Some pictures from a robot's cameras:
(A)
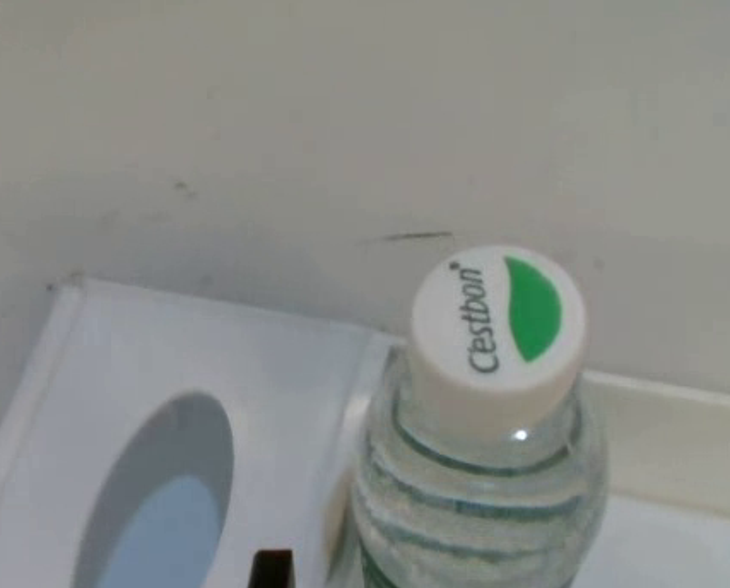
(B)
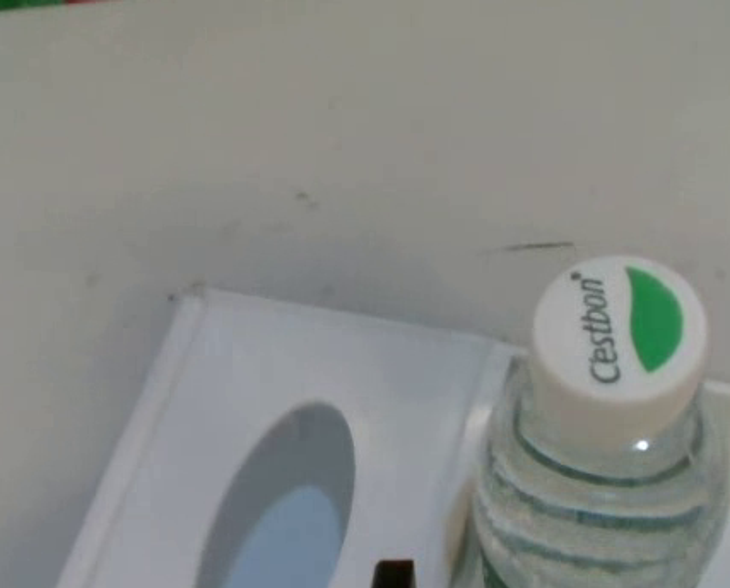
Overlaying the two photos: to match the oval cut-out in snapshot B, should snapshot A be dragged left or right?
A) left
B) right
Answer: B
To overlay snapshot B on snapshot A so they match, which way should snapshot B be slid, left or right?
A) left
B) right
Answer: A
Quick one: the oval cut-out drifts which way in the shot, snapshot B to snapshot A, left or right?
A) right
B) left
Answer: B
